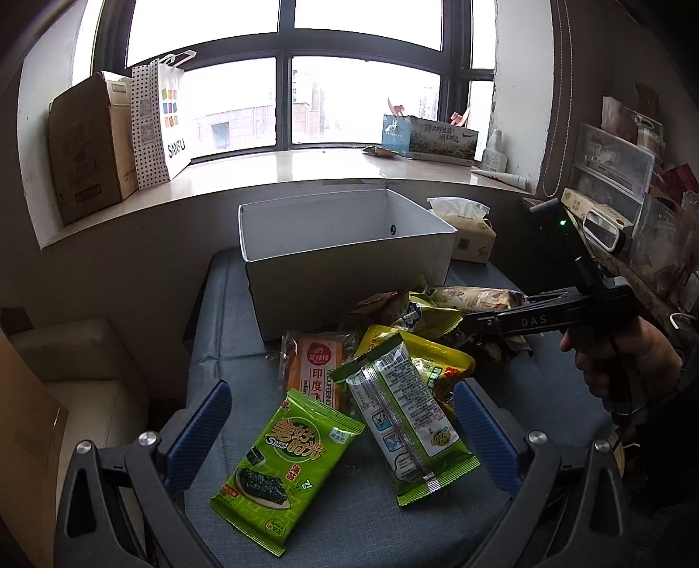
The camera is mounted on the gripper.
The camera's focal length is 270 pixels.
What distance separates the point at (454, 151) from the camera? (in cm) A rough figure will do. Tell me briefly.
Maybe 82 centimetres.

Tell me the distance from the viewpoint to the point at (463, 457). (in cm) A rough figure will do. Answer in a sentence.
Its depth is about 19 centimetres.

Quick one: depth of the point at (494, 252)? (in cm) A rough figure will do. Answer in a sentence.
It's about 76 centimetres away.

Measure the straight-line distance from the point at (336, 178) to the point at (256, 455). (in cm) A rough figure will do. Answer in a sentence.
They're about 50 centimetres apart.

The point at (482, 198) is how far from the camera? (in cm) A rough figure will do. Answer in a sentence.
I'd say 62 centimetres.

How far is the point at (463, 457) to the point at (454, 151)? (in cm) A rough figure will do. Tell me briefly.
99 centimetres or so.

Estimate the extra distance from the camera to the point at (228, 352) compared with the point at (256, 455). (in cm) A rough figure will do. Tell me briefly.
Just about 12 centimetres.

Compute the depth of the point at (336, 178) in camera coordinates. (in cm) A rough figure will do. Tell me briefly.
About 52 centimetres.

